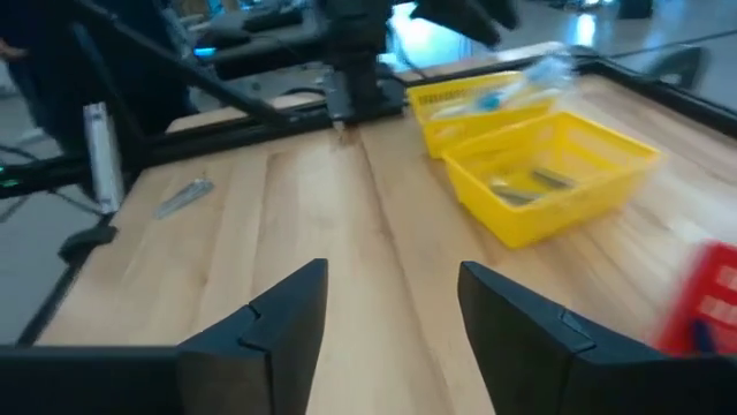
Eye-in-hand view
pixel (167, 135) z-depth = 596 millimeters
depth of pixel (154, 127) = 637 millimeters
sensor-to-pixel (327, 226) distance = 392 millimeters
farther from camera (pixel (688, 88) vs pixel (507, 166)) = pixel (688, 88)
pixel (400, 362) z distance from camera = 263 millimeters
